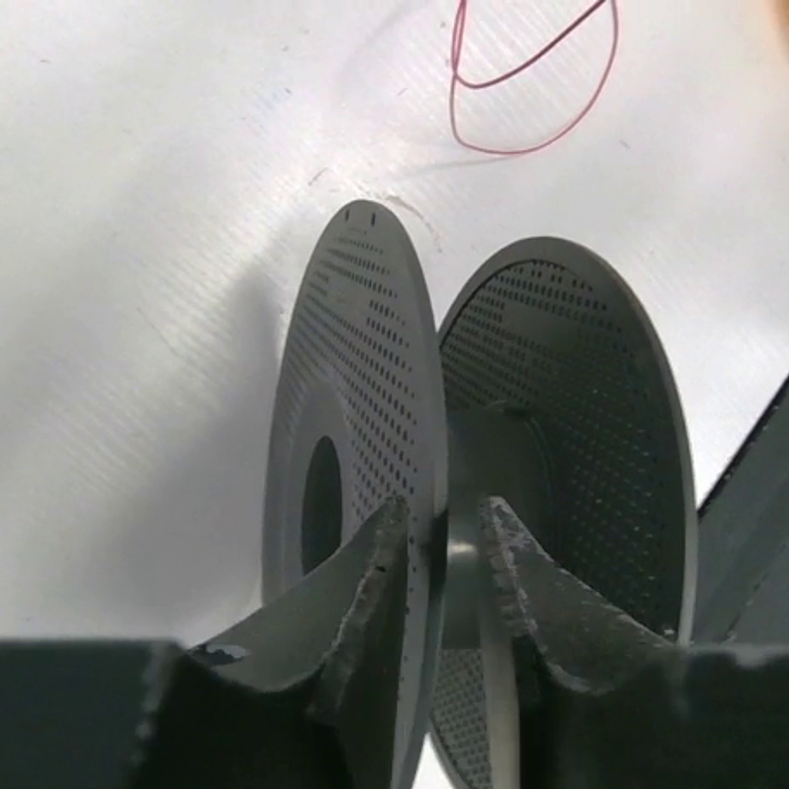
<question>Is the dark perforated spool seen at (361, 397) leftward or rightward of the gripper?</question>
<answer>left</answer>
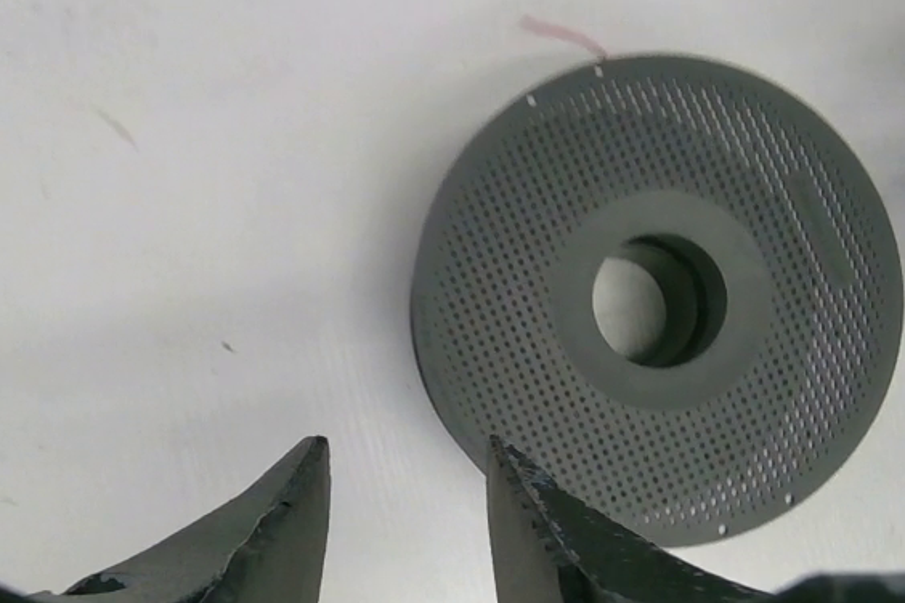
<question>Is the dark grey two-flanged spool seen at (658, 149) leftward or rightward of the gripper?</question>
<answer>right</answer>
